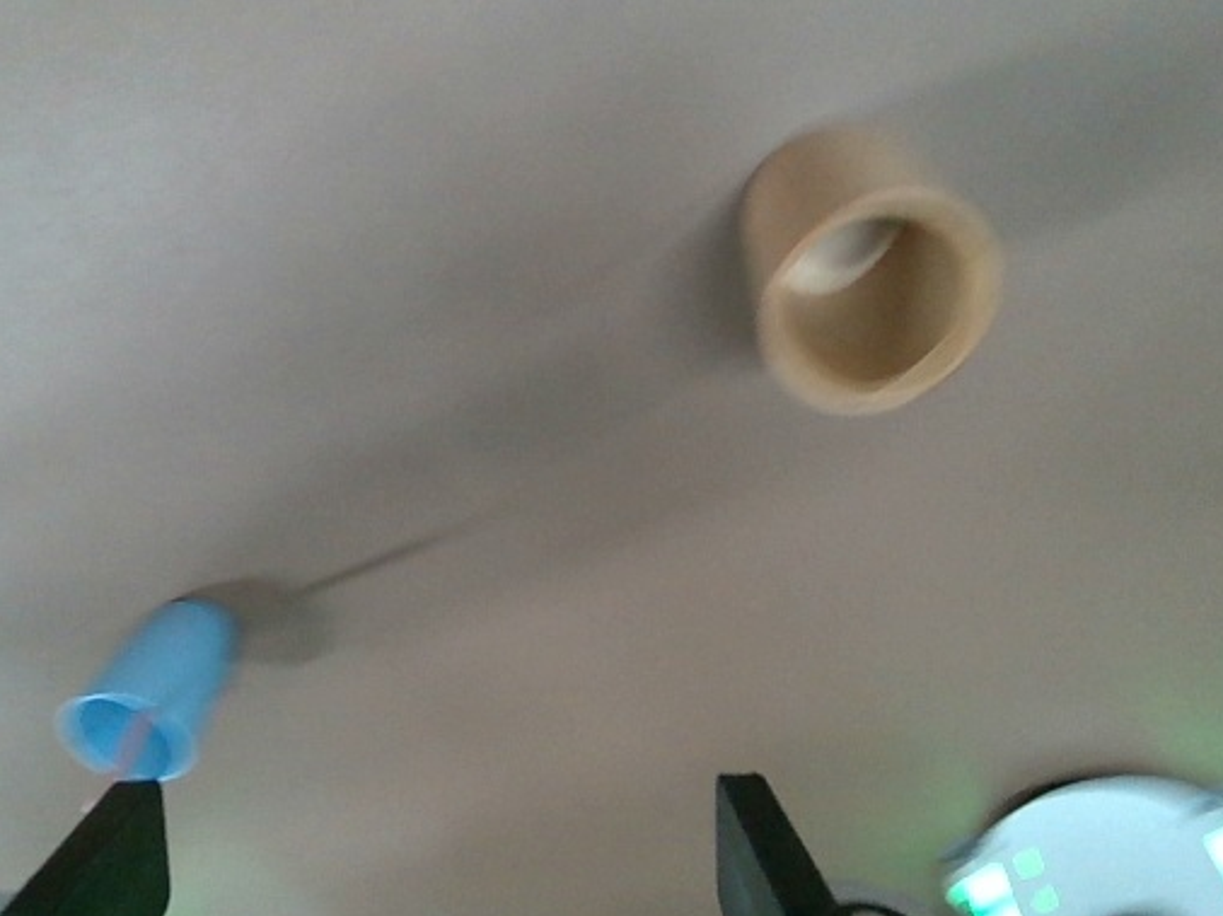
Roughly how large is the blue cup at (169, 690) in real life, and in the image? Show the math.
Physical span ≈ 12.6 cm
Endpoints: (95, 769), (235, 622)
Span in the image = √((235 - 95)² + (769 - 622)²) = 203 px
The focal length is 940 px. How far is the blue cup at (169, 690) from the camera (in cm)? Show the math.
Distance from the camera = focal length × physical span / span in the image = 940 × 12.6 / 203 = 58.3 cm
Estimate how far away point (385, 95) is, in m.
0.454
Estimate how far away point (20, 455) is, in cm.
60.8
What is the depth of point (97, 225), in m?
0.515
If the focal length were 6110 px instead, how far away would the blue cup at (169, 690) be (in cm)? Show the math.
Distance from the camera = focal length × physical span / span in the image = 6110 × 12.6 / 203 = 379.2 cm
